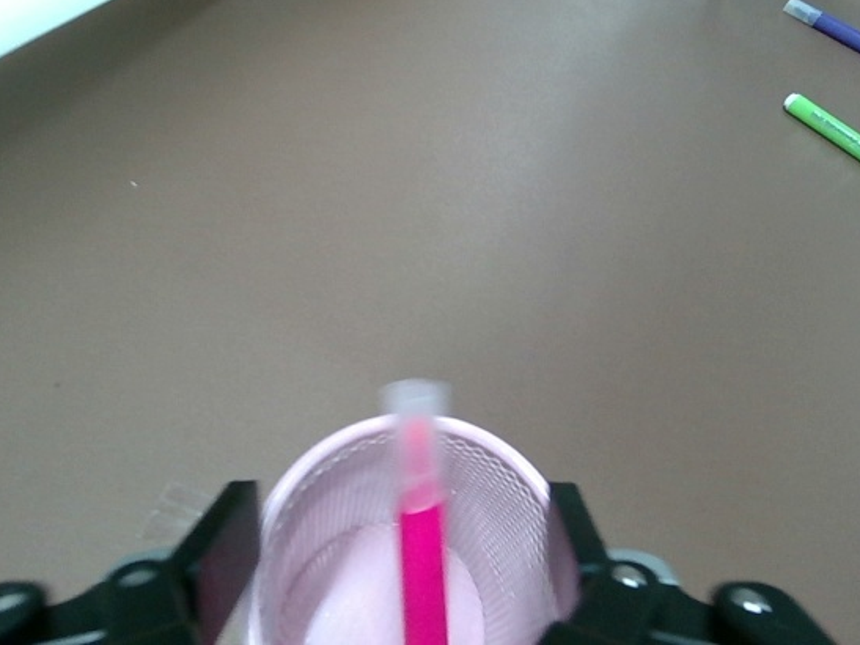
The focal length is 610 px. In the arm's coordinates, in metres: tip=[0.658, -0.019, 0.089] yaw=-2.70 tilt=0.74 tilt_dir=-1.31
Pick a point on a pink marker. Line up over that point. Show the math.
Pink marker: at (425, 559)
Spot straight below the gripper: (400, 514)
Gap right in the picture ~ 0.008 m
Gap up in the picture ~ -0.011 m
Picture right, in the arm's axes = (cos(yaw), sin(yaw)) = (cos(-2.70), sin(-2.70)) = (-0.904, -0.427)
Picture up, in the arm's axes = (-sin(yaw), cos(yaw)) = (0.427, -0.904)
Move = gap right * picture right + gap up * picture up = 0.008 * (-0.904, -0.427) + (-0.011) * (0.427, -0.904) = (-0.012, 0.007) m
Target = tip + move = (0.658, -0.019) + (-0.012, 0.007) = (0.646, -0.012) m
Length of the move = sqrt((-0.012)**2 + 0.007**2) = 0.014 m
Lined up already (within 0.02 m)? 0.014 < 0.02, so yes
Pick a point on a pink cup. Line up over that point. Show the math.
Pink cup: at (492, 482)
Spot straight below the gripper: (400, 514)
Gap right in the picture ~ 0.030 m
Gap up in the picture ~ 0.015 m
Picture right, in the arm's axes = (cos(yaw), sin(yaw)) = (cos(-2.70), sin(-2.70)) = (-0.904, -0.427)
Picture up, in the arm's axes = (-sin(yaw), cos(yaw)) = (0.427, -0.904)
Move = gap right * picture right + gap up * picture up = 0.030 * (-0.904, -0.427) + 0.015 * (0.427, -0.904) = (-0.021, -0.026) m
Target = tip + move = (0.658, -0.019) + (-0.021, -0.026) = (0.637, -0.045) m
Length of the move = sqrt((-0.021)**2 + (-0.026)**2) = 0.033 m
Lined up already (within 0.02 m)? 0.033 >= 0.02, so no
